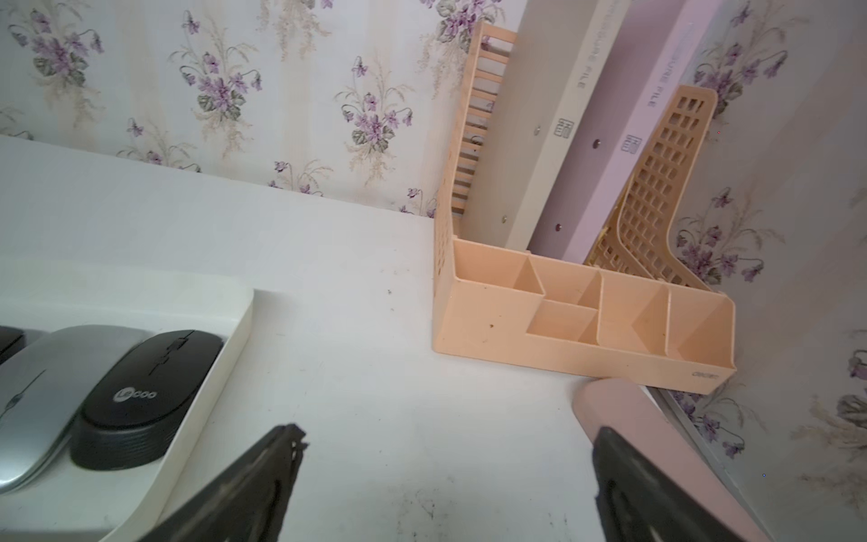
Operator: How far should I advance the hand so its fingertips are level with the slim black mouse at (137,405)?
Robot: Approximately 6.9 centimeters
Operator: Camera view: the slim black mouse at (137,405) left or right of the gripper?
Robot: Left
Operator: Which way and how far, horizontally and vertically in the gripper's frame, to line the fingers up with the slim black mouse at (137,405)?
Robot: 18.7 centimeters to the left / 6.7 centimeters down
